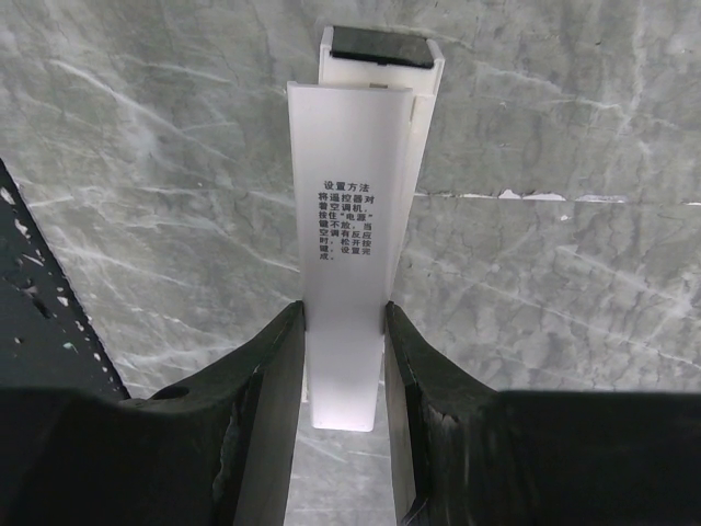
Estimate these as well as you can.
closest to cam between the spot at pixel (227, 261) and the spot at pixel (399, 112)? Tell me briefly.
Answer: The spot at pixel (399, 112).
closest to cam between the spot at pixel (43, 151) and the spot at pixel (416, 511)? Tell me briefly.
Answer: The spot at pixel (416, 511).
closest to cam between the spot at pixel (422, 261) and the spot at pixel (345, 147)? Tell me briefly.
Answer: The spot at pixel (345, 147).
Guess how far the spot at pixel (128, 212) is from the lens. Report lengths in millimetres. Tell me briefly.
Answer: Roughly 154 millimetres.
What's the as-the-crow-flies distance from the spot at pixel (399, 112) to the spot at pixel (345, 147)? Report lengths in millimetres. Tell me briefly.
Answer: approx 15 millimetres
